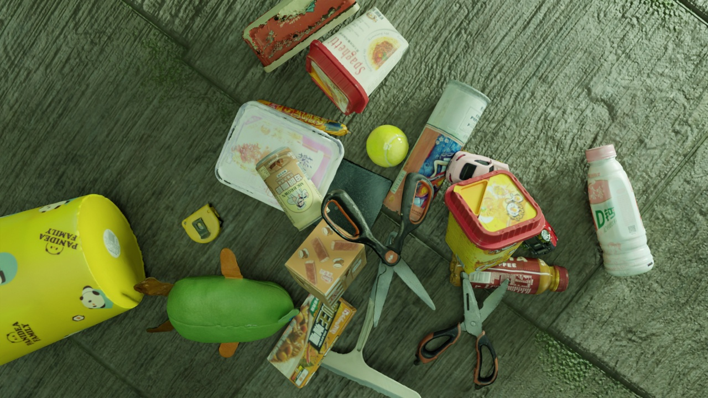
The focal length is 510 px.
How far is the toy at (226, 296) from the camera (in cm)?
80.3
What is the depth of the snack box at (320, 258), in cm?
76.9
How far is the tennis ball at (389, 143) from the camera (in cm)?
78.2
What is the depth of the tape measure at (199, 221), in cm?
82.9
